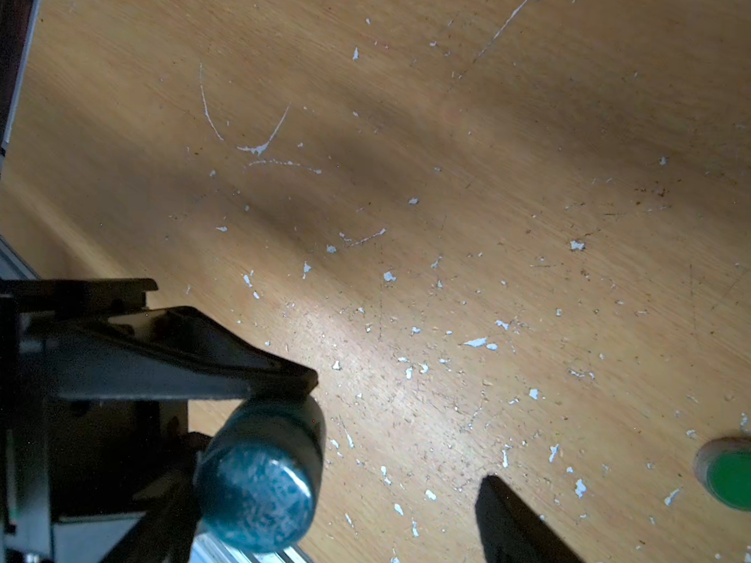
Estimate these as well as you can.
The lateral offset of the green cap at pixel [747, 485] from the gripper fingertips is 0.220 m right.
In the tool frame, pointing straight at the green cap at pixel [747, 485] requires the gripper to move down.
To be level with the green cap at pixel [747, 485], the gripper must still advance 0.069 m.
